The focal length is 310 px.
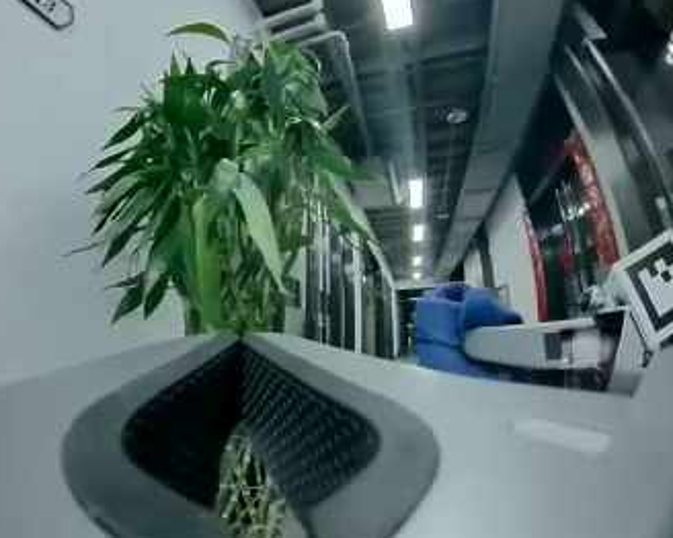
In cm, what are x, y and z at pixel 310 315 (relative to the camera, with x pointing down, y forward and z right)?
(37.1, 256.5, -19.6)

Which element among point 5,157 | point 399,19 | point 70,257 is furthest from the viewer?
point 399,19

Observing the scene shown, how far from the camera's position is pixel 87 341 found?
2.013ft

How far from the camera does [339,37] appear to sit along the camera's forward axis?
1814 mm

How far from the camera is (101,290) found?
65.4 centimetres

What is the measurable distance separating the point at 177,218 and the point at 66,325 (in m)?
0.44

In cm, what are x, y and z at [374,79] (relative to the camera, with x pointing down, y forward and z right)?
(-174.5, 265.4, 45.3)

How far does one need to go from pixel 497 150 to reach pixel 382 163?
142.0 cm

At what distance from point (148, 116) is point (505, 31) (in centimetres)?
265.1

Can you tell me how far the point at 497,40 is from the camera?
2015 millimetres

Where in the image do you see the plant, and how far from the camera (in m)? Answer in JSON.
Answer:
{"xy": [218, 185], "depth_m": 0.385}

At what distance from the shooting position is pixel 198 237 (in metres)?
0.40

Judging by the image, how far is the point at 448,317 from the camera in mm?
273

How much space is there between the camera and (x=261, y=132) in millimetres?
553

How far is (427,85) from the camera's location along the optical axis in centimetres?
278.4

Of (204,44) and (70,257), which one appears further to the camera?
(204,44)

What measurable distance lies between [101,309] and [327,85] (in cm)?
284.4

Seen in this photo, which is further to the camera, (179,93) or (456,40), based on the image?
(456,40)
